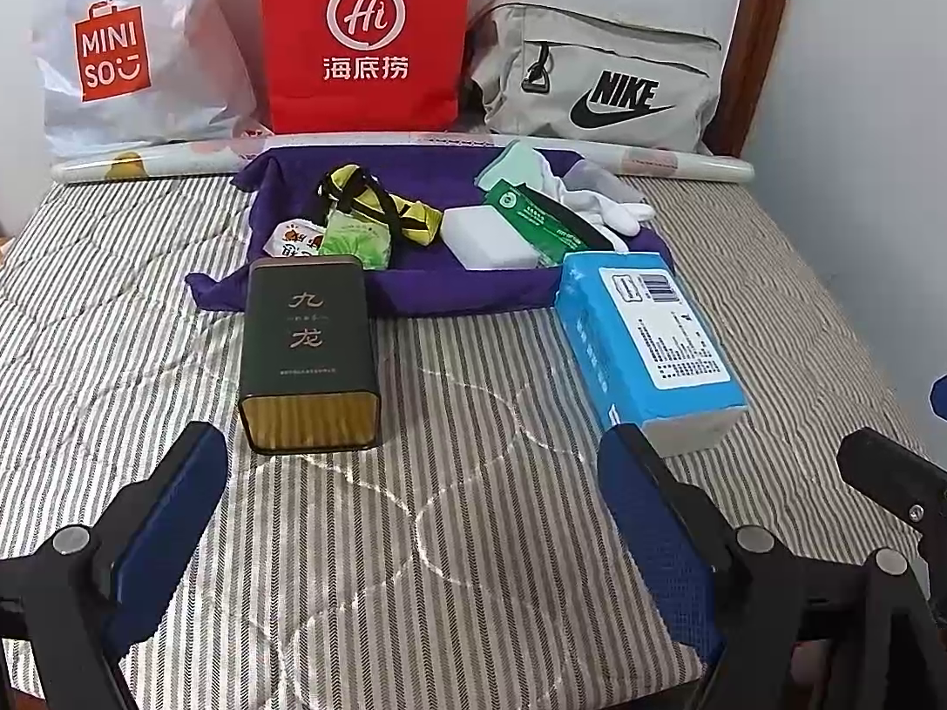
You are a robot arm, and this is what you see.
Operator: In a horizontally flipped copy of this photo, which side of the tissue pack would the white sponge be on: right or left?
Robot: right
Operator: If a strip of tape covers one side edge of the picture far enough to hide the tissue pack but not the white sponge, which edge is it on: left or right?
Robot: right
